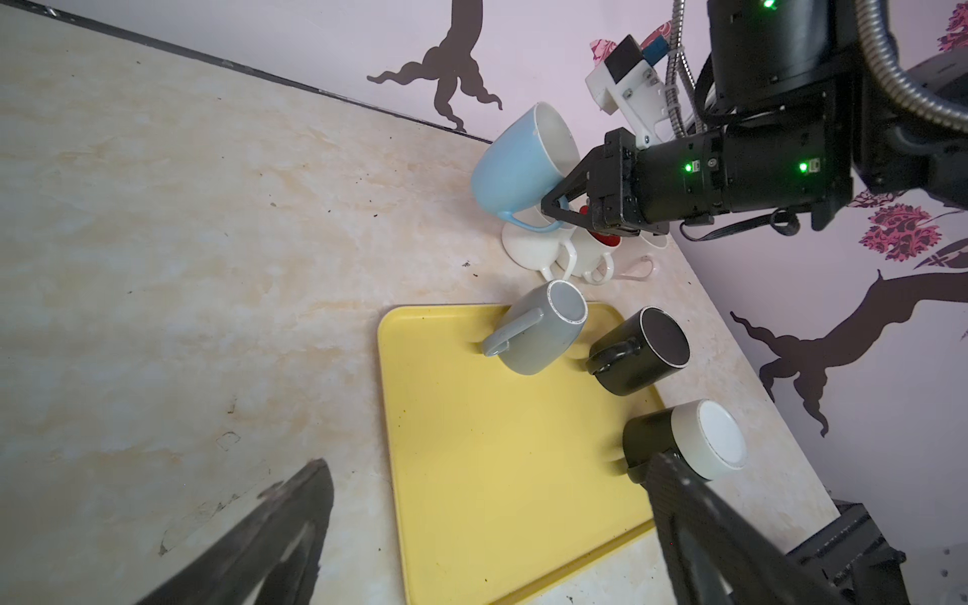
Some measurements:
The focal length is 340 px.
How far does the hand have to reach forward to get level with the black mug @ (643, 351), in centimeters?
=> Approx. 26.3 centimeters
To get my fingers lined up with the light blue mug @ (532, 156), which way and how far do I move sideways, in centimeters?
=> Right 4.1 centimeters
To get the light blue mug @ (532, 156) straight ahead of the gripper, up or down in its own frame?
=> Up
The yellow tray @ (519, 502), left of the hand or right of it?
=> Right
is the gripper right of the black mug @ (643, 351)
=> Nope
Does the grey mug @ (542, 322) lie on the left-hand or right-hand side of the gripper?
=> Right
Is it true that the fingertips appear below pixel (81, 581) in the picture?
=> Nope
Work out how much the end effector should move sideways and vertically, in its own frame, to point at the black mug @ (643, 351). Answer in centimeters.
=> Right 18.4 centimeters, down 15.3 centimeters
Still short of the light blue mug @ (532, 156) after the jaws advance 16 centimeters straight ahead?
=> Yep
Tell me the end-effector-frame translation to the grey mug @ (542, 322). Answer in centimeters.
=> Right 5.7 centimeters, down 9.9 centimeters, forward 23.8 centimeters
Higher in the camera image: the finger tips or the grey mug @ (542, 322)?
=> The grey mug @ (542, 322)
